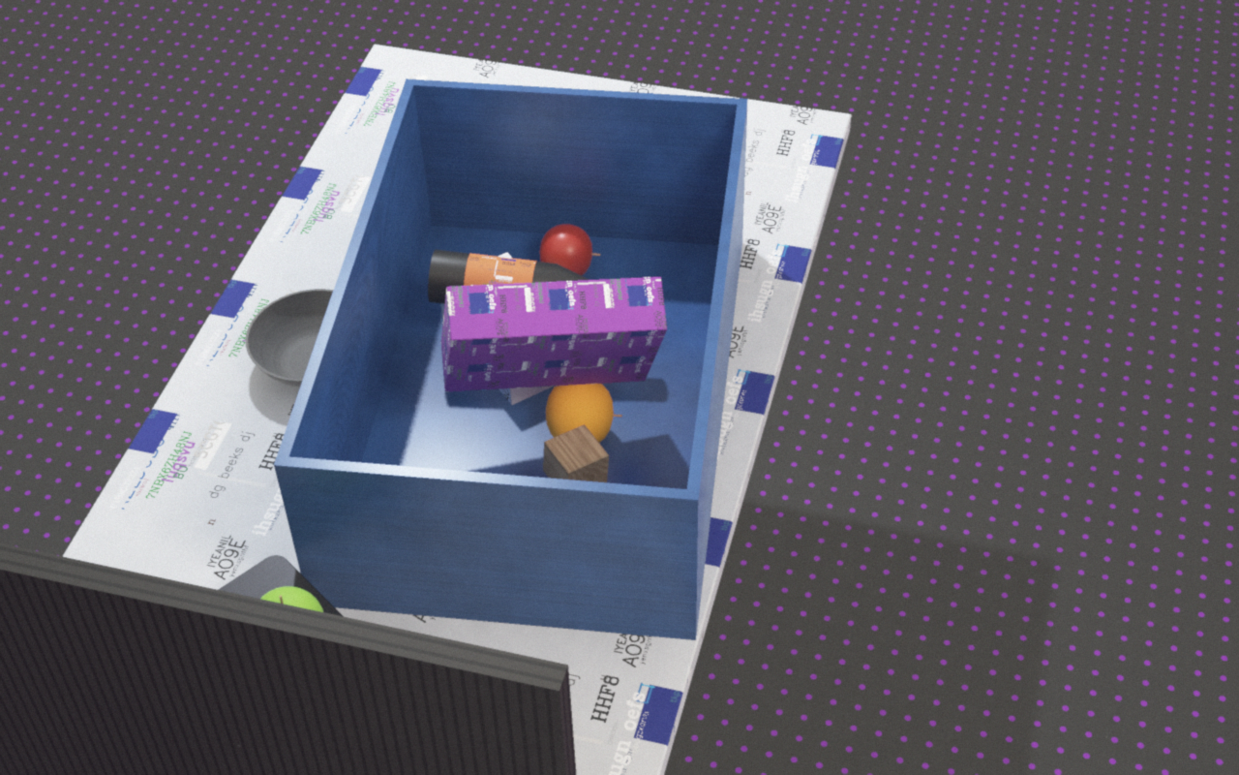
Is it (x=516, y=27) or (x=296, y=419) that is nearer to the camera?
(x=296, y=419)

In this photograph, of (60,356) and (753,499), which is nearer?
(753,499)

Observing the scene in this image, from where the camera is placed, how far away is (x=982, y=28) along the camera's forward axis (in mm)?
3698

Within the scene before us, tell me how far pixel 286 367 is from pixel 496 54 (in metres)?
1.748

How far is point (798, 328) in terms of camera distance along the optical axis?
122.16 inches

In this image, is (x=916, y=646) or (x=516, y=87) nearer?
(x=516, y=87)

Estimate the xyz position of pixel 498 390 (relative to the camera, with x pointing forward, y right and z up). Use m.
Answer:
(2.030, -0.137, -0.004)

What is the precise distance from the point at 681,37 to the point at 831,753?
5.660ft

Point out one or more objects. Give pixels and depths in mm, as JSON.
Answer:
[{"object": "box", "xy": [551, 333], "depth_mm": 1772}]

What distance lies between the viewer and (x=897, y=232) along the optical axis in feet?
10.723

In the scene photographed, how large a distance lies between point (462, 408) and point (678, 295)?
30.5cm

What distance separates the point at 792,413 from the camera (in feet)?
9.732

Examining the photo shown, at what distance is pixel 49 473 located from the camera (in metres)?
2.912

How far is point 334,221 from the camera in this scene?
2.243m

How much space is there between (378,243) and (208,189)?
154.0 centimetres

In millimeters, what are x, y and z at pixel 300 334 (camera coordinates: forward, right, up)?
(2094, -375, 62)

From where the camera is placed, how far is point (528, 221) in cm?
220.3

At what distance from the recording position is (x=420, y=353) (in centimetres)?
207.5
